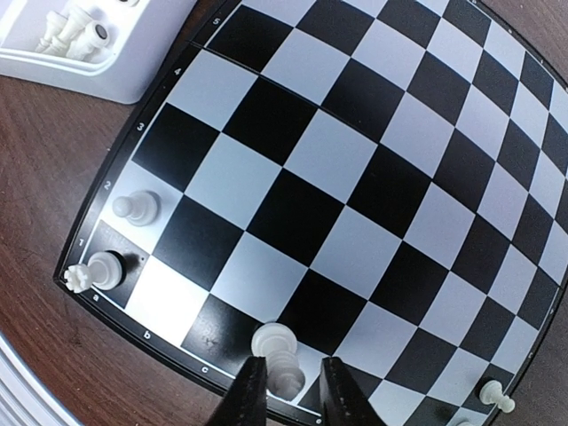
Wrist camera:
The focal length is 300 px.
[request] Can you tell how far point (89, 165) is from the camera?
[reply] Looking through the camera, point (89, 165) is about 13.9 centimeters away.
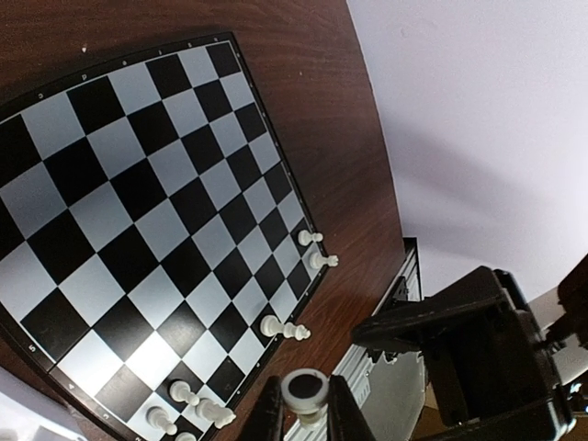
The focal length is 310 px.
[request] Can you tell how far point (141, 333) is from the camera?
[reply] Looking through the camera, point (141, 333) is about 17.4 centimeters away.
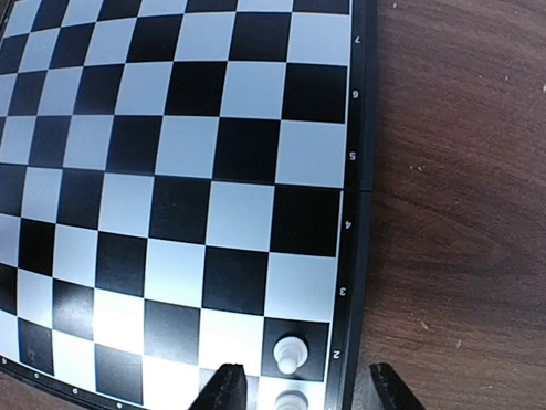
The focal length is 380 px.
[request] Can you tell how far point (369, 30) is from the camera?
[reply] Looking through the camera, point (369, 30) is about 18.1 centimeters away.
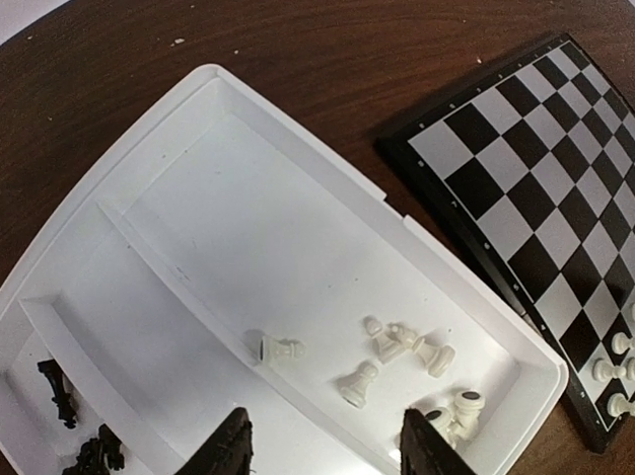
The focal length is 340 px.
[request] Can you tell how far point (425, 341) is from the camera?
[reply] Looking through the camera, point (425, 341) is about 18.4 centimeters away.
